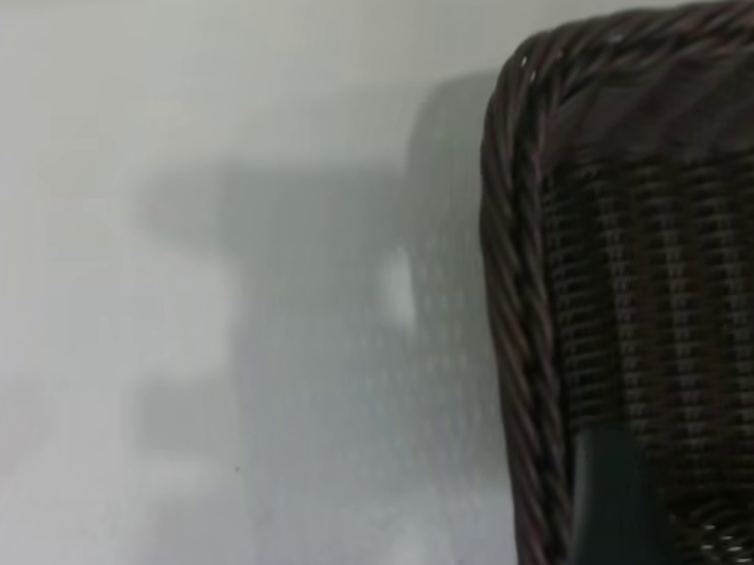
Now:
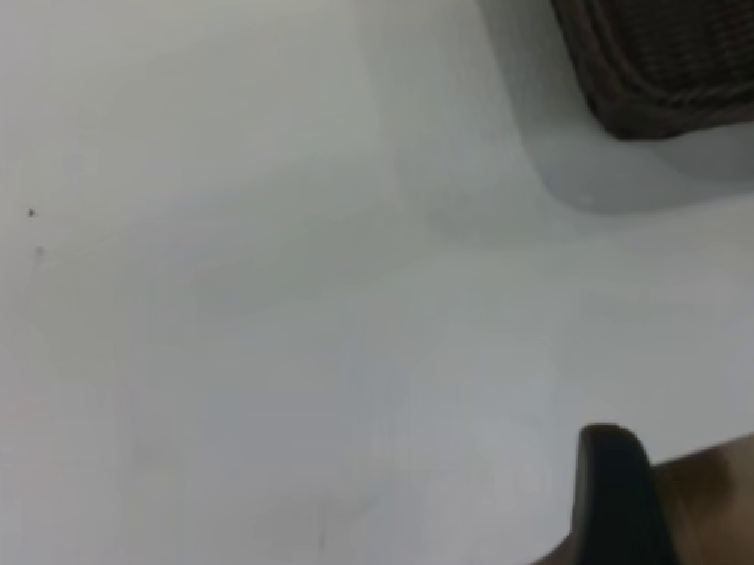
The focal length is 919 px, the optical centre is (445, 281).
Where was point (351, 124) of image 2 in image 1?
[173, 475]
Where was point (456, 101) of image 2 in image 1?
[344, 446]
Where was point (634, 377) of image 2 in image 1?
out of view
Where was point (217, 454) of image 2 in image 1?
out of view
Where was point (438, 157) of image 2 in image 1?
[300, 544]
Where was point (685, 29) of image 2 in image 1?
[703, 392]
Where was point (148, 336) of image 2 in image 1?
out of view
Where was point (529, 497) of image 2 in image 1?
out of view
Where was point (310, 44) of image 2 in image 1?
[128, 321]
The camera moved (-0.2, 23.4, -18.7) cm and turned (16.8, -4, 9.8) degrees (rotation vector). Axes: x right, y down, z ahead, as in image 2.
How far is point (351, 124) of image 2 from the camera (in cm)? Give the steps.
Match in image 1: (173, 475)
Lens distortion: small
With the camera's turn undone = (173, 475) rotated by (-16.8, 4, -9.8) degrees = (278, 822)
Parallax in y = 822 - 124 = 698 px
Pixels from centre = 822 - 281 = 541 px
Depth = (focal length * move down - pixels from centre * move ahead) / parallax = (919 * 23.4 - 541 * (-18.7)) / 698 = (21504.6 - (-10116.7)) / 698 = 31621.3 / 698 = 45.3 cm
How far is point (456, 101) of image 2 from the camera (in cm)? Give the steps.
Match in image 1: (344, 446)
Lens distortion: small
With the camera's turn undone = (344, 446) rotated by (-16.8, 4, -9.8) degrees = (459, 757)
Parallax in y = 757 - 101 = 656 px
Pixels from centre = 757 - 281 = 476 px
Depth = (focal length * move down - pixels from centre * move ahead) / parallax = (919 * 23.4 - 476 * (-18.7)) / 656 = (21504.6 - (-8901.2)) / 656 = 30405.8 / 656 = 46.4 cm
